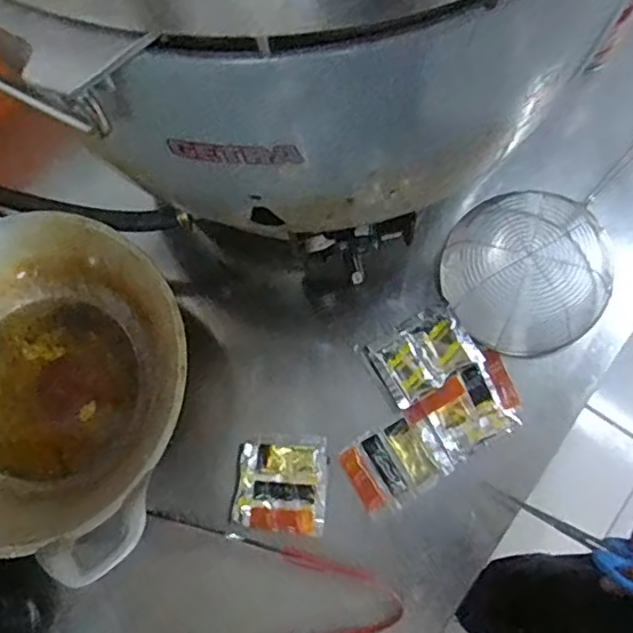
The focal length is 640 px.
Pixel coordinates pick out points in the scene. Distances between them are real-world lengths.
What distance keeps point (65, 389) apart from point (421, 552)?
0.35 meters

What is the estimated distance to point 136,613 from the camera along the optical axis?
22.27 inches

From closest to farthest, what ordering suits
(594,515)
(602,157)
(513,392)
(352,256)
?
(352,256) → (513,392) → (602,157) → (594,515)

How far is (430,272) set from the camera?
61.8cm

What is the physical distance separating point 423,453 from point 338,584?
0.13 metres

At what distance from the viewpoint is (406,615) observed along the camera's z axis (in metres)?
0.53

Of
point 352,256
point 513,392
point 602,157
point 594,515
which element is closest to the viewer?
point 352,256

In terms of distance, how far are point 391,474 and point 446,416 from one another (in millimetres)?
72

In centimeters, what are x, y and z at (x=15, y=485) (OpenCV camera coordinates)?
(-26.1, 14.6, 55.7)

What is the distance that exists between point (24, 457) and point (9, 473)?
0.057 feet

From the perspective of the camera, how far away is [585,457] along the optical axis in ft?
5.45

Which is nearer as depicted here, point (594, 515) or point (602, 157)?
point (602, 157)

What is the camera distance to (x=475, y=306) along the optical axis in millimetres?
591

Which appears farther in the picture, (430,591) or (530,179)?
(530,179)

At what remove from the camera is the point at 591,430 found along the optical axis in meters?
1.62

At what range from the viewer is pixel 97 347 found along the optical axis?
59.8cm

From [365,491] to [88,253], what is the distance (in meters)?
0.33

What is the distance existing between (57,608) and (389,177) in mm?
469

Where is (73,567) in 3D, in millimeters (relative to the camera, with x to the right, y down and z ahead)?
(-172, 178, 455)

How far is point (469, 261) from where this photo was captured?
58.7 cm

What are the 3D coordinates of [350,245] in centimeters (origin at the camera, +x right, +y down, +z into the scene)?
(2.8, -6.0, 53.6)

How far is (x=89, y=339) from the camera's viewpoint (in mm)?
602

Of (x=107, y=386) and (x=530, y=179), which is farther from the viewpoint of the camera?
(x=530, y=179)
